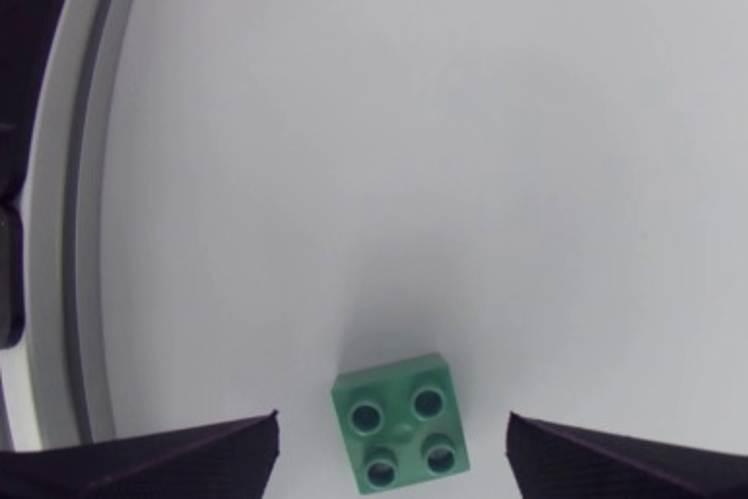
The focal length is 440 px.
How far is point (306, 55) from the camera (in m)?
0.121
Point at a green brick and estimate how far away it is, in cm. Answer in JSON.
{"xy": [397, 404], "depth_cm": 11.1}
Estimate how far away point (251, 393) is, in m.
0.129
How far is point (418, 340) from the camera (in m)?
0.130
